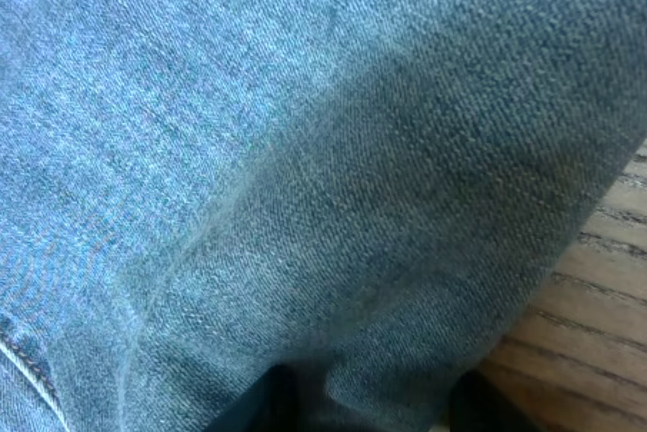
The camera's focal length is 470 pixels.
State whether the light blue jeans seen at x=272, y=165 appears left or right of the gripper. Left
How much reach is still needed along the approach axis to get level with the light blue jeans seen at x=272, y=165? 26mm
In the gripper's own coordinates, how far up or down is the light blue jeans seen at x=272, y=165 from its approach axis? Up by 40mm
